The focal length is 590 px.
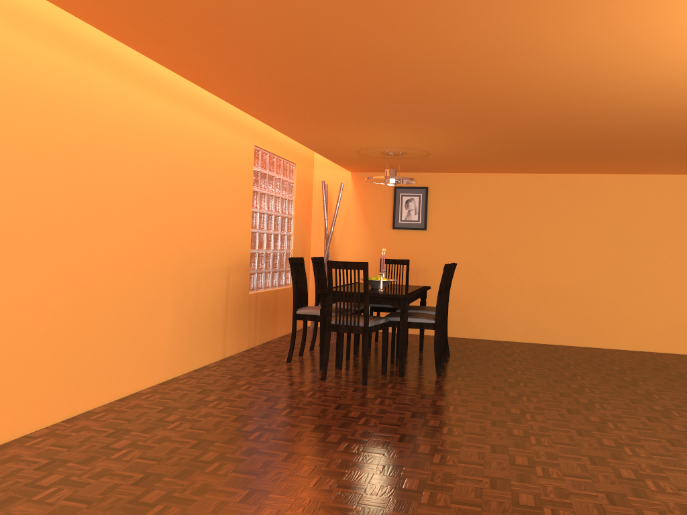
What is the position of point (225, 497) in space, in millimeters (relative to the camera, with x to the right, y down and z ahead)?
(-410, 838, 2073)

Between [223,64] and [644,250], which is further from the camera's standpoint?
[644,250]

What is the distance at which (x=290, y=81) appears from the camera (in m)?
3.00

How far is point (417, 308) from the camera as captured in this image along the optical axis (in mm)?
4862

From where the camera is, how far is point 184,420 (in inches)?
116

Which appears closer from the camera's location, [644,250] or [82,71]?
[82,71]

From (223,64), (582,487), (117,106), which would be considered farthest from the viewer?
(117,106)

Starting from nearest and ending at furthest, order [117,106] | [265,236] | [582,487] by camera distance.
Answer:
[582,487] → [117,106] → [265,236]

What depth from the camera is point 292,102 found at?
3443 mm

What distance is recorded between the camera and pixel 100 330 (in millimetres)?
3113

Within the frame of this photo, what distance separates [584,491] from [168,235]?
8.82 feet

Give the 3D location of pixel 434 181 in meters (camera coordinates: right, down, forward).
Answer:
(0.96, -0.80, 6.26)

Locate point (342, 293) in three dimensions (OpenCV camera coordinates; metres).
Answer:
(-0.01, 0.25, 4.21)

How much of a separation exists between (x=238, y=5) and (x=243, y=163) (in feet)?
9.00

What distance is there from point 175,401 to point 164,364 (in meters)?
0.50

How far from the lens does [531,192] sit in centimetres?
602

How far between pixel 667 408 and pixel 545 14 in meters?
2.65

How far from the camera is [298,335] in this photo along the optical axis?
5894 millimetres

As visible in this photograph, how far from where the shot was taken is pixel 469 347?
5.61 meters

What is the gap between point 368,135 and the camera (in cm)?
433

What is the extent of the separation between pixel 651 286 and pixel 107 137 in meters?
5.05

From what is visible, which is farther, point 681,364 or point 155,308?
point 681,364

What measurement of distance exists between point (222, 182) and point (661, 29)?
10.1 feet
